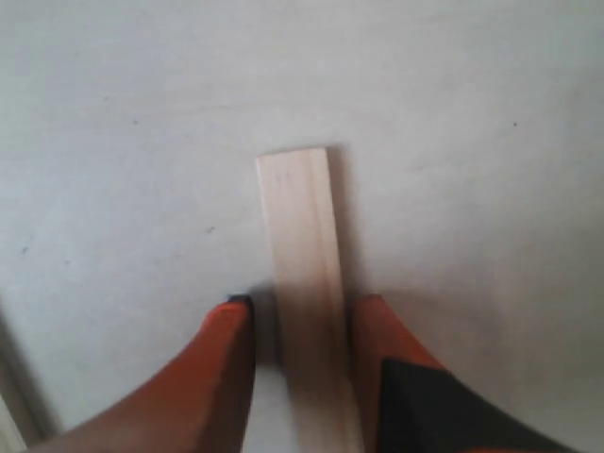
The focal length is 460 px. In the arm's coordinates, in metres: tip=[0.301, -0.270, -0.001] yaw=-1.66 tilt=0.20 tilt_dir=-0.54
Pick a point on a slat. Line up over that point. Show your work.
Slat: at (294, 176)
Where the gripper would land: (307, 329)
Gap right in the picture ≈ -0.002 m
Gap up in the picture ≈ 0.039 m
Picture right, in the arm's axes = (cos(yaw), sin(yaw)) = (cos(-1.66), sin(-1.66)) = (-0.089, -0.996)
Picture up, in the arm's axes = (-sin(yaw), cos(yaw)) = (0.996, -0.089)
Move = gap right · picture right + gap up · picture up = -0.002 · (-0.089, -0.996) + 0.039 · (0.996, -0.089) = (0.039, -0.001) m
Target = tip + move = (0.301, -0.270) + (0.039, -0.001) = (0.340, -0.271) m
Distance to move = √(0.039² + (-0.001)²) = 0.039 m
Lined up before the move (within 0.02 m)? 0.039 ≥ 0.02, so no
